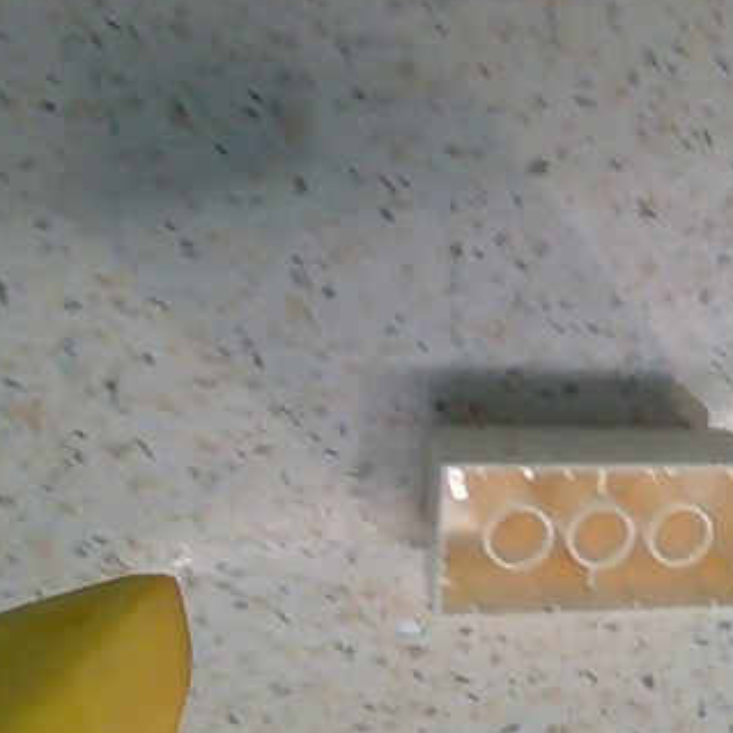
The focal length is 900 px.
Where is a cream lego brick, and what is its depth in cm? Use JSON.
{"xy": [557, 518], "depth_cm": 16.6}
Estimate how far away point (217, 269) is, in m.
0.17
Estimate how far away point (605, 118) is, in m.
0.18
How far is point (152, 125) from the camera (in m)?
0.16
